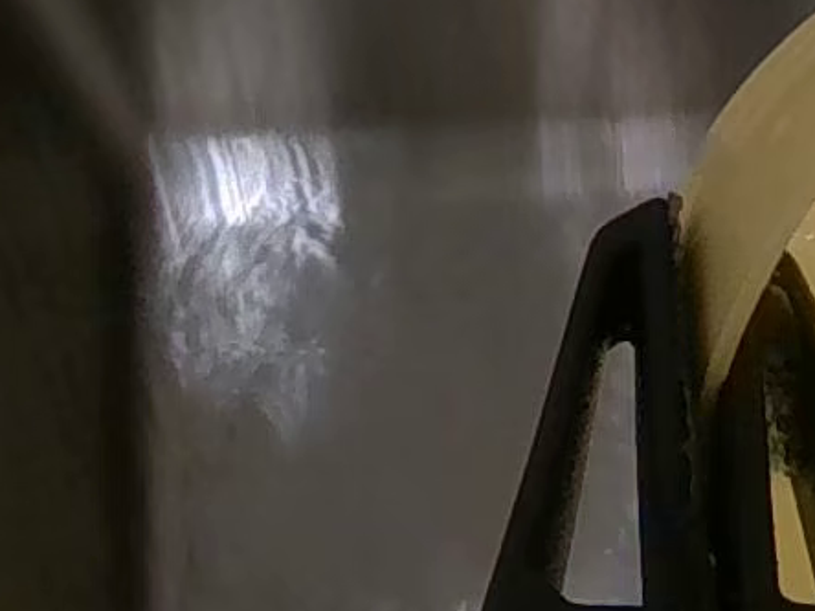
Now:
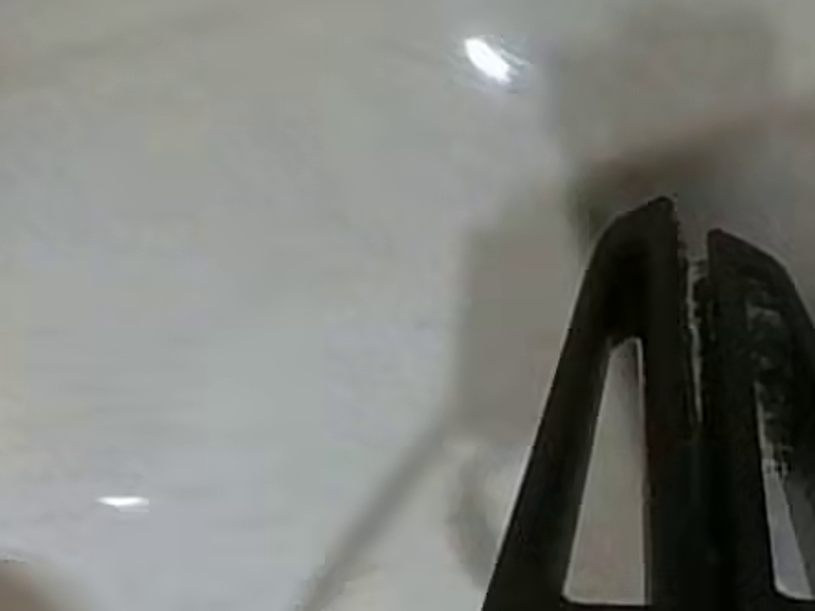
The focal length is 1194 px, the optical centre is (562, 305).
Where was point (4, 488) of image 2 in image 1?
out of view
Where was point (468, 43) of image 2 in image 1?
out of view
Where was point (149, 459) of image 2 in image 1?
out of view
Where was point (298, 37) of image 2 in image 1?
out of view
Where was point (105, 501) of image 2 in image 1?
out of view
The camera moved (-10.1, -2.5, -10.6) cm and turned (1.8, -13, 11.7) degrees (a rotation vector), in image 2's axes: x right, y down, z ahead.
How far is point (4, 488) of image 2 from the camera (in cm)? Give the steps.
Same point in image 1: out of view, so can't triangulate
Depth: about 36.6 cm
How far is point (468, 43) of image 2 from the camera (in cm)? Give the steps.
Same point in image 1: out of view, so can't triangulate
Depth: about 39.7 cm
